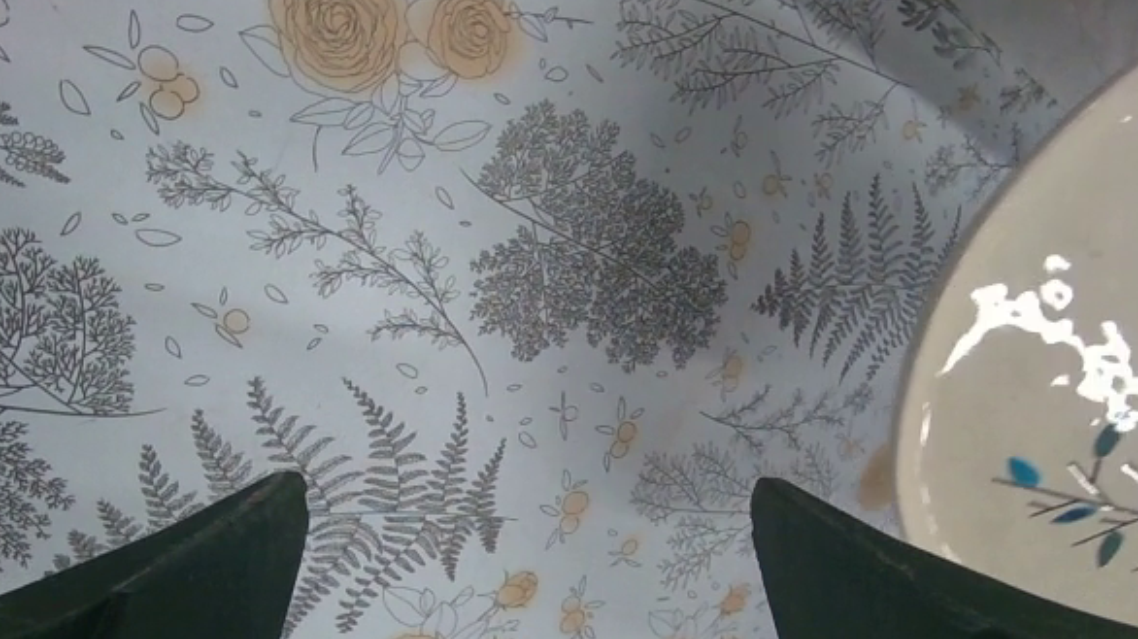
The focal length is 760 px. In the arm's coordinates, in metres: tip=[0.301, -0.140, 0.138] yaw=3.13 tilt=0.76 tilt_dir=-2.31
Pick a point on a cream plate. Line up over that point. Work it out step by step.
Cream plate: at (1036, 414)
Spot straight below the gripper: (332, 351)
Gap right in the picture ≈ 0.139 m
Gap up in the picture ≈ -0.001 m
Picture right, in the arm's axes = (cos(yaw), sin(yaw)) = (cos(3.13), sin(3.13)) = (-1.000, 0.012)
Picture up, in the arm's axes = (-sin(yaw), cos(yaw)) = (-0.012, -1.000)
Move = gap right × picture right + gap up × picture up = 0.139 × (-1.000, 0.012) + (-0.001) × (-0.012, -1.000) = (-0.139, 0.003) m
Target = tip + move = (0.301, -0.140) + (-0.139, 0.003) = (0.162, -0.137) m
Distance to move = √((-0.139)² + 0.003²) = 0.139 m
Lined up already (within 0.02 m)? 0.139 ≥ 0.02, so no
